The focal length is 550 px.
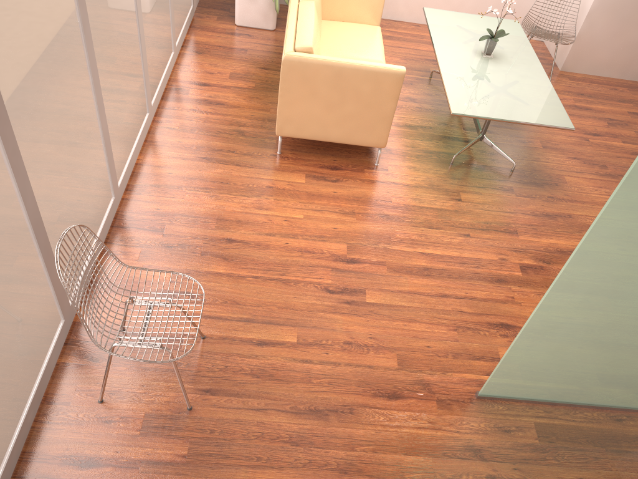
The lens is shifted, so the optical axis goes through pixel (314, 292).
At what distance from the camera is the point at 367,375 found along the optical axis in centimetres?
306

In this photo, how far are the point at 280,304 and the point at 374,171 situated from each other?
158 centimetres

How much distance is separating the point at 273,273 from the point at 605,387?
2.00 meters

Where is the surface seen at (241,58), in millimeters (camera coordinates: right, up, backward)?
(-702, 2241, -5257)

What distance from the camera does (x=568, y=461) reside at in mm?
2875

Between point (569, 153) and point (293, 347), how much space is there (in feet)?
10.9

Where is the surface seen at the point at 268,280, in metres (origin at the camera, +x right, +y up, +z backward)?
(-0.29, 0.08, -3.44)

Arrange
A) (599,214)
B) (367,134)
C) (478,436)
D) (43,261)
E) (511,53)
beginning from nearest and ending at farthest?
(599,214) < (43,261) < (478,436) < (367,134) < (511,53)

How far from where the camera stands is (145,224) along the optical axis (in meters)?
3.63

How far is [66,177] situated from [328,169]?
2.07 m

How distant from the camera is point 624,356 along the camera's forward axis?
108 inches

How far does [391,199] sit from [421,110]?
1397 mm

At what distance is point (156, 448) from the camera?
8.67 ft

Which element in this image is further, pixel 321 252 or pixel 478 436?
pixel 321 252

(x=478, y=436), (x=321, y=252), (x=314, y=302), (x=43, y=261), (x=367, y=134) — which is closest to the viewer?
(x=43, y=261)

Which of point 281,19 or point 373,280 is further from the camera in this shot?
point 281,19

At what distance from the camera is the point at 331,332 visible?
3234 millimetres

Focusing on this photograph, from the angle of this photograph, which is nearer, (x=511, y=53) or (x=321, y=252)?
(x=321, y=252)

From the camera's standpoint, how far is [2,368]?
228 cm

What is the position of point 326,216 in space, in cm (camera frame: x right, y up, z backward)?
(8, 54, -390)

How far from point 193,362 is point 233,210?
1271 mm

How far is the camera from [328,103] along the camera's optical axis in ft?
13.1

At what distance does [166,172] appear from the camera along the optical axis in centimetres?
400
